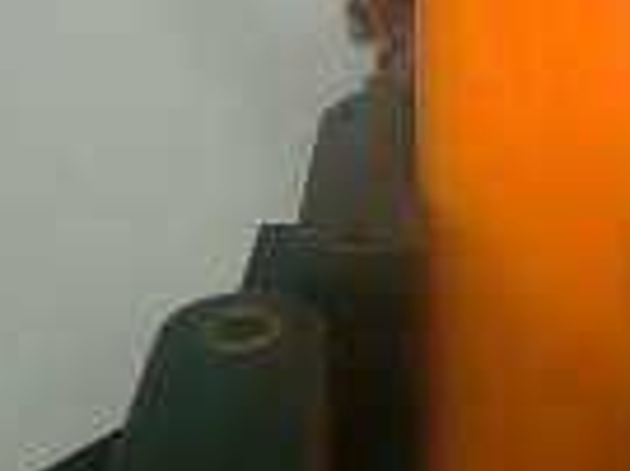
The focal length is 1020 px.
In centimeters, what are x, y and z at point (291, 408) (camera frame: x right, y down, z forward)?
(-0.1, 1.1, 6.4)

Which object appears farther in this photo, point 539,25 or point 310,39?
point 310,39

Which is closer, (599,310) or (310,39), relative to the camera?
(599,310)

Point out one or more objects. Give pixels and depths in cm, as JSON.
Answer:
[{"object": "brush", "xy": [548, 202], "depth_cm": 7.0}]

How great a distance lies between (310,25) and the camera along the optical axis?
0.22 meters

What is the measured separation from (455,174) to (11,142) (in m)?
0.18

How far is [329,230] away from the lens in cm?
7.7

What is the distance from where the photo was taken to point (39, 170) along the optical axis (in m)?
0.23

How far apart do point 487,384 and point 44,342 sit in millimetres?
157

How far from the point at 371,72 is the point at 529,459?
151 mm

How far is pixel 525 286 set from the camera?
72 millimetres

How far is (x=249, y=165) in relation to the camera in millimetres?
217

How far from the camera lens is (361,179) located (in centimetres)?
8.4

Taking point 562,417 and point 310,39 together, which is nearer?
point 562,417

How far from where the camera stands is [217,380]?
6.8 centimetres

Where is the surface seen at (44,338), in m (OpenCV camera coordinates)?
(-0.054, 0.021, 0.216)

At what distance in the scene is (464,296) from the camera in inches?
2.92

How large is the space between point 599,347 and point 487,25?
25mm
